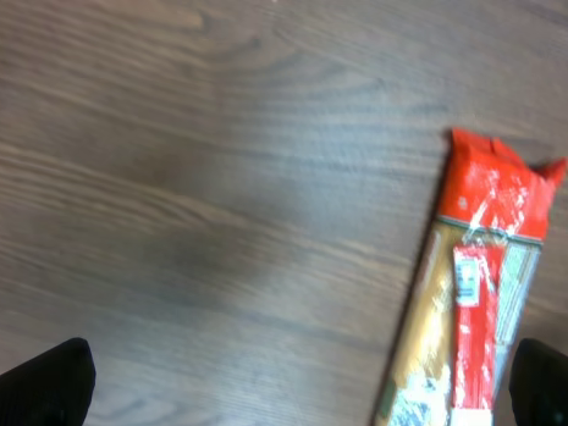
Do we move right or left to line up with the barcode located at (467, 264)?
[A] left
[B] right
B
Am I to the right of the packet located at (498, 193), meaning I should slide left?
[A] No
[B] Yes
A
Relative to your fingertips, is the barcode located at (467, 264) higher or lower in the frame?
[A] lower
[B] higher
B
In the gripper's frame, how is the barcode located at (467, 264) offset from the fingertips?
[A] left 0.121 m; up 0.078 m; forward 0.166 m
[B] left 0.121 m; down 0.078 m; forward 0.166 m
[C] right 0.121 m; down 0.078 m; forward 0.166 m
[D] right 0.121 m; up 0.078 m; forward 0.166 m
C
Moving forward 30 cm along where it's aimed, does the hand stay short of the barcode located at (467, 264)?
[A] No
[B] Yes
A
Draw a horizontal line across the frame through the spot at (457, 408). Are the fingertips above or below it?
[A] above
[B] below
A
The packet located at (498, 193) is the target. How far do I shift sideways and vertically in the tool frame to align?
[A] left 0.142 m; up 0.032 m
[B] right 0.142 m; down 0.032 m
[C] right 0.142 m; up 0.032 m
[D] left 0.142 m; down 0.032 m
B
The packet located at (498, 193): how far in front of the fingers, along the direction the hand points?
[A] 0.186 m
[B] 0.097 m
A
